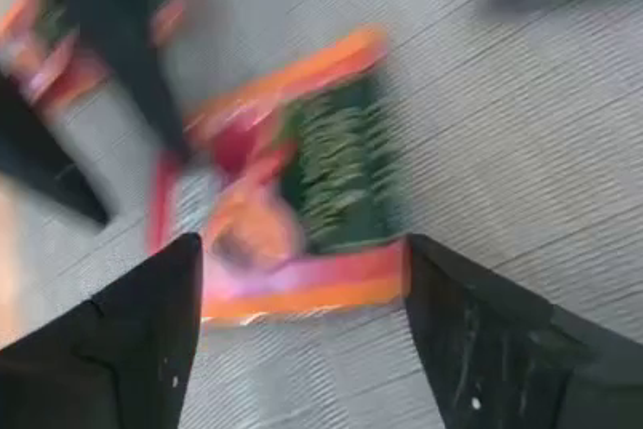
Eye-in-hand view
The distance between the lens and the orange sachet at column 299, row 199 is 5 inches.
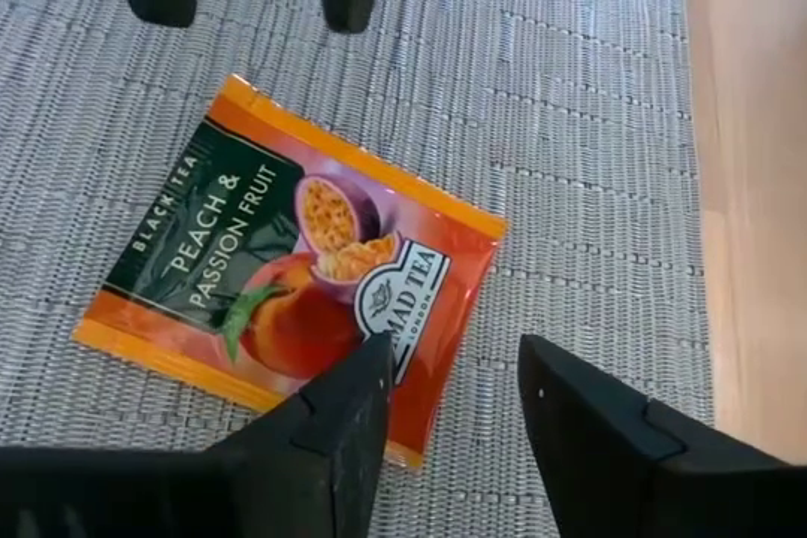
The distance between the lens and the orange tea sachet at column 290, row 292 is 5 inches.
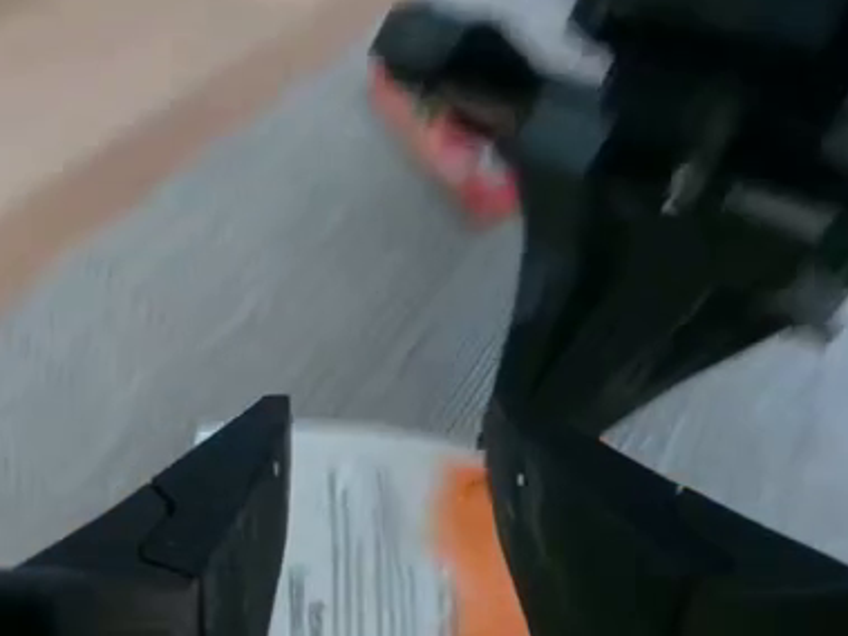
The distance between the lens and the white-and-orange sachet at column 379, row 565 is 7 inches.
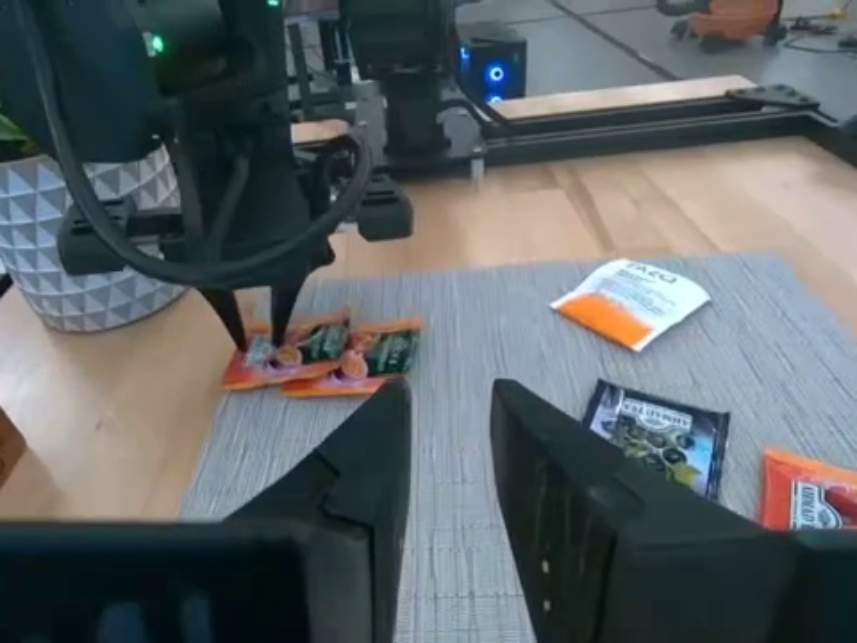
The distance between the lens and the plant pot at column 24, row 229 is 14 inches.
